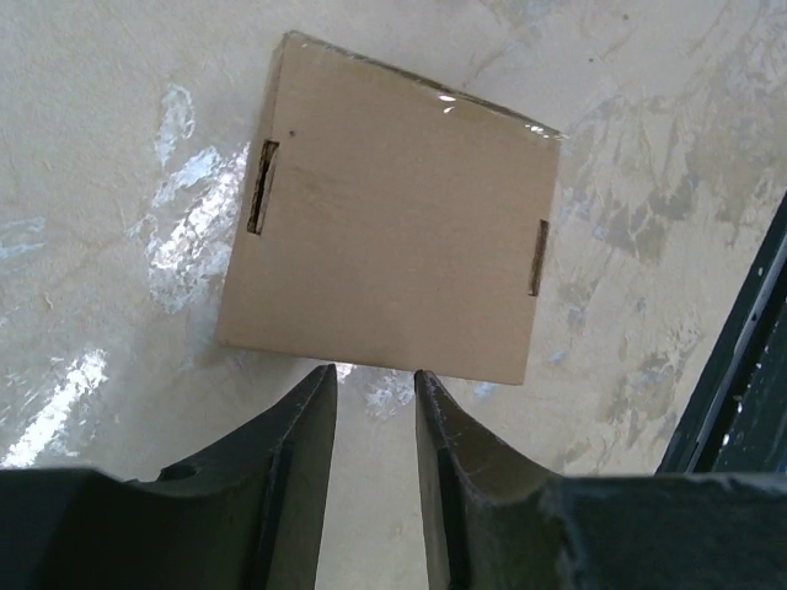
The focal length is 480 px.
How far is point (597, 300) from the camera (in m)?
0.277
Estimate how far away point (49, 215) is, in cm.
17.8
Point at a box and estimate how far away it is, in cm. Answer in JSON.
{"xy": [395, 226], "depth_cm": 16.4}
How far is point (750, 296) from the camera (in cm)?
33.0
